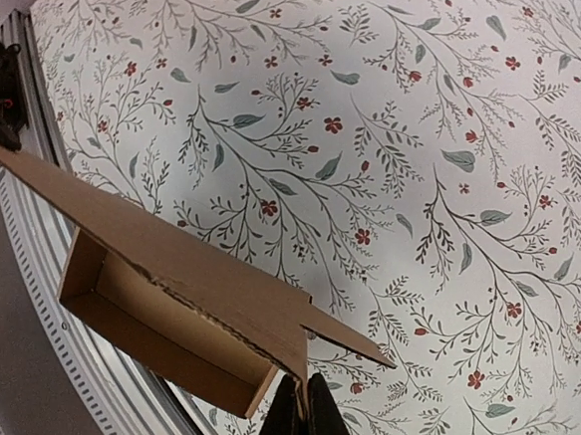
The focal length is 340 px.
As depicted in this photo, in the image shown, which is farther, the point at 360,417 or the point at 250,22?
the point at 250,22

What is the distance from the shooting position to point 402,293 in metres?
0.28

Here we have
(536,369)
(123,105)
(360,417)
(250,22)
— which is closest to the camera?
(360,417)

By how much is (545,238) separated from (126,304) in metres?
0.39

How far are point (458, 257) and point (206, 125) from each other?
0.27 metres

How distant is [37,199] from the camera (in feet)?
1.24

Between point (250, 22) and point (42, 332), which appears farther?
point (42, 332)

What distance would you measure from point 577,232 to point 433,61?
22.3 cm

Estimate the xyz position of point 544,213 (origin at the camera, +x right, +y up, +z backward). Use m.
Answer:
(0.239, 0.003, -0.259)

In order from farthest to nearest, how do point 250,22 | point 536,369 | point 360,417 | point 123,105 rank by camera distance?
point 123,105, point 250,22, point 536,369, point 360,417

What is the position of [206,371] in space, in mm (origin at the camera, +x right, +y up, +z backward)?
(-67, -122, -246)

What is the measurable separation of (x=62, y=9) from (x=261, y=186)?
47.6cm

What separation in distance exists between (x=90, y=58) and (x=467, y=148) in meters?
0.47

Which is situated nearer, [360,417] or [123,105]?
[360,417]

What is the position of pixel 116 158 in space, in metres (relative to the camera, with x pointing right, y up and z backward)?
(-0.199, 0.066, -0.350)

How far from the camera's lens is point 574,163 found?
9.95 inches

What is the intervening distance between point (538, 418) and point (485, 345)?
0.401 ft

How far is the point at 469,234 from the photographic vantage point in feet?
0.90

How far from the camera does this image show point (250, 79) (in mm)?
321

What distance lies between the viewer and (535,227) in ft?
0.86

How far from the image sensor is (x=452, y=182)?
0.28 m

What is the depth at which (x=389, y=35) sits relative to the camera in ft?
0.97

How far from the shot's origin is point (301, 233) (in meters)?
0.30
